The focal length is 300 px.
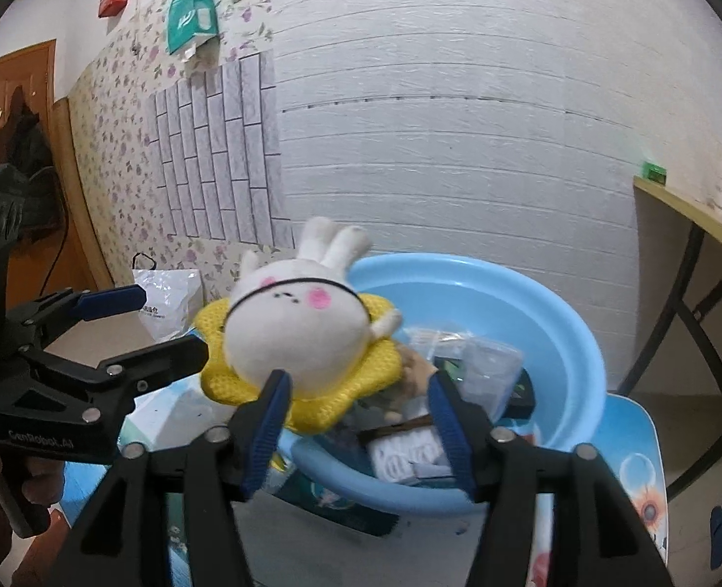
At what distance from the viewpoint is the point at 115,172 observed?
101.8cm

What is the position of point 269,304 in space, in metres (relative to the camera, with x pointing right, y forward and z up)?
(-0.044, 0.140, -0.005)

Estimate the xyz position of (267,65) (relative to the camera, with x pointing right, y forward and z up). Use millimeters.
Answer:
(-244, 602, 600)

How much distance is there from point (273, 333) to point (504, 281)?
22.8cm

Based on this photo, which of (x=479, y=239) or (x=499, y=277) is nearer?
(x=499, y=277)

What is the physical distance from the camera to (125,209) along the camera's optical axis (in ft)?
3.697

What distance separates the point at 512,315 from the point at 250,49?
877 mm

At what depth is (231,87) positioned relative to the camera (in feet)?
2.175

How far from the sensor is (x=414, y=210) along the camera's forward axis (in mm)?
698

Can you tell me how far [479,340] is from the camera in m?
0.182

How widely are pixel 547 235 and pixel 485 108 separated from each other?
319mm

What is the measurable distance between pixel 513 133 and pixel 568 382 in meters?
0.561

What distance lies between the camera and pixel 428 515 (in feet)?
0.325

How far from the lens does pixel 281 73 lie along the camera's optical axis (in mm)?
607

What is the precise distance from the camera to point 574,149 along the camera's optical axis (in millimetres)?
479

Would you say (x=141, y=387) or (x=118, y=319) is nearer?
(x=141, y=387)

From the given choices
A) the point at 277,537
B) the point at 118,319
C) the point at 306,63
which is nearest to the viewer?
the point at 277,537
